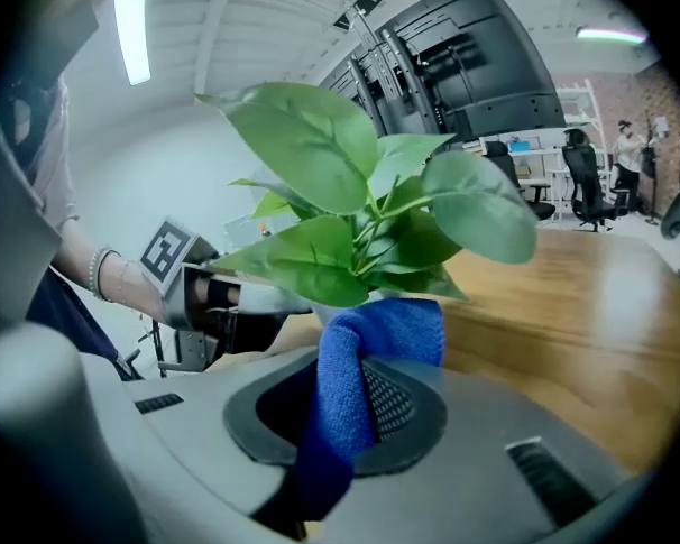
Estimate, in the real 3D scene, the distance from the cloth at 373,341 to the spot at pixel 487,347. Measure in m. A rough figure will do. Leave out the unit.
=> 0.11
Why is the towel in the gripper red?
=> The towel isn't red; it is blue.
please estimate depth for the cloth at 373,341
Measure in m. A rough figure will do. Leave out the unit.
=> 0.10
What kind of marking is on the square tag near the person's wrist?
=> It has a blocky black-and-white pattern, like a fiducial marker.
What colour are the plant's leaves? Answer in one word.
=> Green
